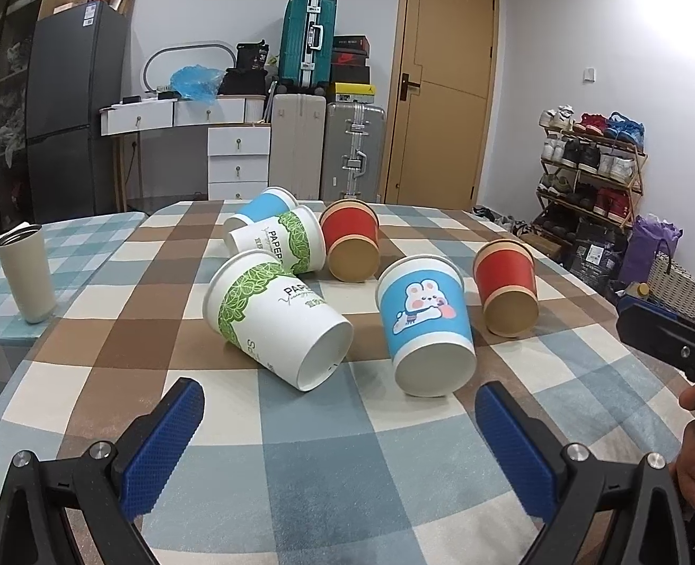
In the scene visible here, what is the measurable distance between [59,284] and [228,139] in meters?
1.489

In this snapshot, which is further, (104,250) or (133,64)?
(133,64)

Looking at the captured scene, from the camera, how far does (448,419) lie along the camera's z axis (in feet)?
0.687

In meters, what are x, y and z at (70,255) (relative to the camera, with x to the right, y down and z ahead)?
(-0.666, -0.071, 0.576)

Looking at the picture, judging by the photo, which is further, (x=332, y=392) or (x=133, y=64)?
(x=133, y=64)

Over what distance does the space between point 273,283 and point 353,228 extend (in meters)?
0.174

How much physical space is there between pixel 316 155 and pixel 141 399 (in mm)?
1863

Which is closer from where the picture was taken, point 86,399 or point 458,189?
point 86,399

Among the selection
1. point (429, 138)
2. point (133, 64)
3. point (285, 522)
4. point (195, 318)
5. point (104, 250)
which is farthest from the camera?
point (429, 138)

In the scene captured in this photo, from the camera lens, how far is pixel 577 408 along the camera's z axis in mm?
218

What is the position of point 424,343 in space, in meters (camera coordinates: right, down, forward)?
(0.049, 0.039, 0.203)

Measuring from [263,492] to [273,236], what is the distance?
249mm

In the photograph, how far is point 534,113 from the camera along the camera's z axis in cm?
228.3

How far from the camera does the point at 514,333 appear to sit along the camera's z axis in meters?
0.305

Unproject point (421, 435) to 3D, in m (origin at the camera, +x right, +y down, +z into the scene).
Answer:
(0.049, 0.101, 0.195)

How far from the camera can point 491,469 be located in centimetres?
17.0

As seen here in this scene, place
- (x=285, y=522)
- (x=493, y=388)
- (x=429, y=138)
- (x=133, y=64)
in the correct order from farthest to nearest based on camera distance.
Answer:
(x=429, y=138) > (x=133, y=64) > (x=285, y=522) > (x=493, y=388)

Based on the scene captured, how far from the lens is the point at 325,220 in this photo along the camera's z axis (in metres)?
0.409

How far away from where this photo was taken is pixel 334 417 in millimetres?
203

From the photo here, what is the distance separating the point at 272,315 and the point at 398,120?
2818 mm

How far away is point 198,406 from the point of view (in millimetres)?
100

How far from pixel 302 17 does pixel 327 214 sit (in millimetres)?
1888

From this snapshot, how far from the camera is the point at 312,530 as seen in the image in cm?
13.0
